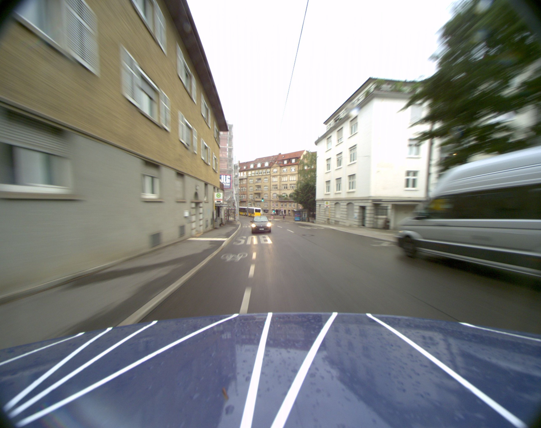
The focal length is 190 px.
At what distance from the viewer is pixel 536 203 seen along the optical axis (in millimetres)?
3736

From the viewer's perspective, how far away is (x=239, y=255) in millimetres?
8057

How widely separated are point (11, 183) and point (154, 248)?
4.33 metres

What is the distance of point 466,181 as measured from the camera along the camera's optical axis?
509cm

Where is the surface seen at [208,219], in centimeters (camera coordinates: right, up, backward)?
(-523, -43, -1606)

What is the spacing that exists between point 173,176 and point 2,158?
5.75 m

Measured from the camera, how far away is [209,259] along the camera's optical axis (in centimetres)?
708

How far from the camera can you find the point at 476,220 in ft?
15.7

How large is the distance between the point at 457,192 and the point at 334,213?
23544 mm

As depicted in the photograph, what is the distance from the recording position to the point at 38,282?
3.63 m

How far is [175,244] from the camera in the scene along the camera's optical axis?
931 cm

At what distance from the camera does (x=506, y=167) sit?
4.27 m

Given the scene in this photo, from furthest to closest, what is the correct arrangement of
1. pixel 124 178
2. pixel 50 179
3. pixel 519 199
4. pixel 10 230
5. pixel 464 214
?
pixel 124 178
pixel 464 214
pixel 50 179
pixel 519 199
pixel 10 230

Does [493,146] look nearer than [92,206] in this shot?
No

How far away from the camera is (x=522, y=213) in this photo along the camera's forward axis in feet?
12.8

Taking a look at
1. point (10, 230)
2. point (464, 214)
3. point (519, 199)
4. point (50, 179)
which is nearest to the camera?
point (10, 230)

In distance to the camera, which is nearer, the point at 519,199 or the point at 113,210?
the point at 519,199

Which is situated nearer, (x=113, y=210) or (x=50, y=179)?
(x=50, y=179)

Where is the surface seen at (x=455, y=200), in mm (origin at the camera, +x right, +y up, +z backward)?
(4999, 354, -5191)

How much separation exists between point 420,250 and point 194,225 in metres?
11.3

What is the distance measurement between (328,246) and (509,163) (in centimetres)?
634

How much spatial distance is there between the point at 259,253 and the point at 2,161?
709 centimetres

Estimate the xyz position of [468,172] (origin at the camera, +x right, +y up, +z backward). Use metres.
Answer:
(5.26, 1.10, -5.11)
